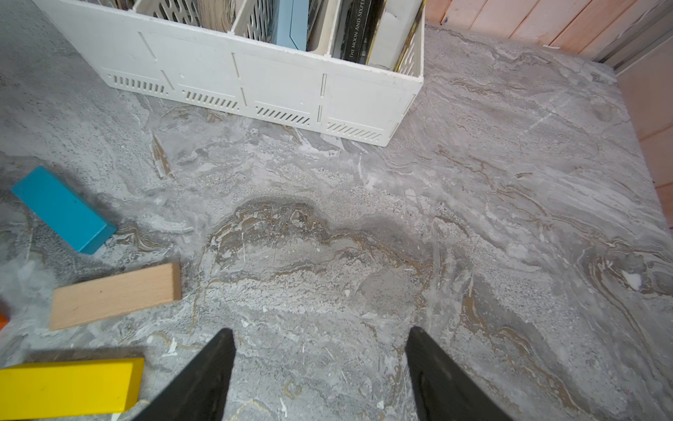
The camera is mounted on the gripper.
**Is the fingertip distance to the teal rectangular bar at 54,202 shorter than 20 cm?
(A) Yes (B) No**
(B) No

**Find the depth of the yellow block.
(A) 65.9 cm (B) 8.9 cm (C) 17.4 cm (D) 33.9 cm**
(C) 17.4 cm

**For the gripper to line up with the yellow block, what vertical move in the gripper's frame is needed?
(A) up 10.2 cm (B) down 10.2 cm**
(B) down 10.2 cm

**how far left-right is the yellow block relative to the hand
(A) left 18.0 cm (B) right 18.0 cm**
(A) left 18.0 cm

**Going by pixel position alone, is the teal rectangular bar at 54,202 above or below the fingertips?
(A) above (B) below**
(A) above

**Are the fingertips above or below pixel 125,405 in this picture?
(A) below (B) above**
(B) above

